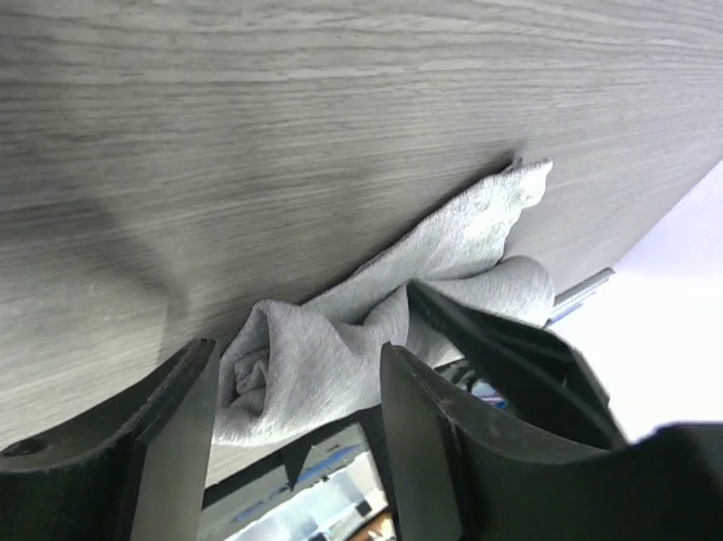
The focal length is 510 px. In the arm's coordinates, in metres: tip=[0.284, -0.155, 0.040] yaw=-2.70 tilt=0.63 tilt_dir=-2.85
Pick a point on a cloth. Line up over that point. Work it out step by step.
Cloth: pixel (301, 366)
Going straight down, the gripper lands at: (244, 281)
Error right in the image ≈ 0.005 m
Error up in the image ≈ -0.029 m
Image right, in the arm's axes = (cos(yaw), sin(yaw)) = (cos(-2.70), sin(-2.70)) = (-0.904, -0.427)
Image up, in the arm's axes = (-sin(yaw), cos(yaw)) = (0.427, -0.904)
Move = error right × image right + error up × image up = 0.005 × (-0.904, -0.427) + (-0.029) × (0.427, -0.904) = (-0.017, 0.024) m
New position = tip + move = (0.284, -0.155) + (-0.017, 0.024) = (0.267, -0.131) m
Length of the move = √((-0.017)² + 0.024²) = 0.029 m
Lined up already (within 0.02 m)? 0.029 ≥ 0.02, so no
